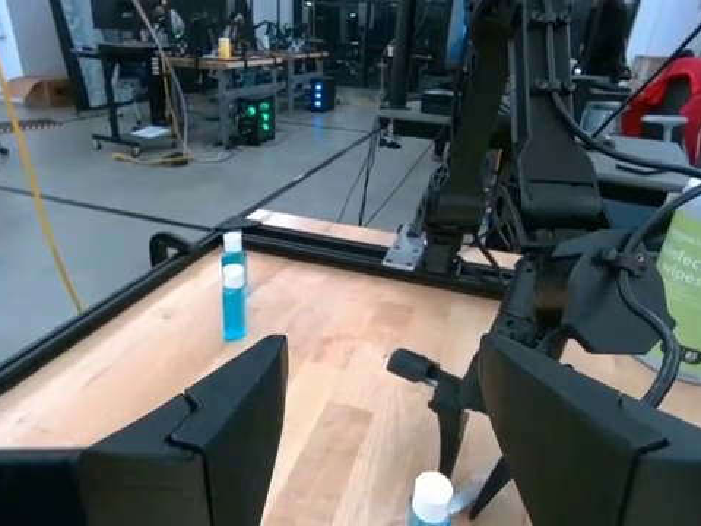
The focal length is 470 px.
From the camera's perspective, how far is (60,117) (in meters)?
5.72

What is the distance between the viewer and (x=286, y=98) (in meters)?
6.20

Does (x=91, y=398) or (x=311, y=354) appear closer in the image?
(x=91, y=398)

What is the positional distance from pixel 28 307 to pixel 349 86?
5.08 m

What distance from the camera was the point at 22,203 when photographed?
329.2 centimetres

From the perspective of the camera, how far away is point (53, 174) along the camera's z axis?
3.93 m

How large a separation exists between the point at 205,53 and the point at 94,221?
8.551 feet

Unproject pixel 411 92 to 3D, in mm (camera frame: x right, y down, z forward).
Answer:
(172, -485, 1358)

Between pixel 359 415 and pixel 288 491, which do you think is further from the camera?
pixel 359 415

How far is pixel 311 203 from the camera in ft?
11.86

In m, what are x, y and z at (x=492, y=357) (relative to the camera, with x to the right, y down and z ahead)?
(0.029, 0.020, 0.099)

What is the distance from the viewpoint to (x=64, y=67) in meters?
5.89

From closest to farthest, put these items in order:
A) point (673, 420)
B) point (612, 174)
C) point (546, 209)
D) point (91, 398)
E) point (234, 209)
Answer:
point (673, 420) < point (546, 209) < point (91, 398) < point (612, 174) < point (234, 209)

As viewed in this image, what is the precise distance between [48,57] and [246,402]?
7.19 m

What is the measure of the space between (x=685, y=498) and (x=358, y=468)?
39.0 cm

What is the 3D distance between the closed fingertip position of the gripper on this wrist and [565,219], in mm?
309

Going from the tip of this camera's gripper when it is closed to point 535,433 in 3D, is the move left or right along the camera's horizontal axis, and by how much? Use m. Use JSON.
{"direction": "right", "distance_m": 0.025}

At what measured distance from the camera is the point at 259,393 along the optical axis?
8.0 cm

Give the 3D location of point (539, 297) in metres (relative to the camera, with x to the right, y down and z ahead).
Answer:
(0.133, 0.024, 0.335)

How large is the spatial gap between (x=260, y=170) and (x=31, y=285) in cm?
238.0

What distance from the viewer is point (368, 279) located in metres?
0.72

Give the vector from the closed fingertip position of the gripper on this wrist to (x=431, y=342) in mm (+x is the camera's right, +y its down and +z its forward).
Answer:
(92, 78, 476)

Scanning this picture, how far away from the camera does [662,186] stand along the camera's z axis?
3.634 ft

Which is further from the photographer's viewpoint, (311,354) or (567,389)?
(311,354)

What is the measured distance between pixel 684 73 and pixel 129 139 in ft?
15.09

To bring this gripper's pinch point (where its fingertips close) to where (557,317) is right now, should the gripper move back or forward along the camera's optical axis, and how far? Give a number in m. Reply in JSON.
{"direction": "forward", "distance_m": 0.207}

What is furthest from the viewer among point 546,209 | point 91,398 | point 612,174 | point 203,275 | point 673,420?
point 612,174
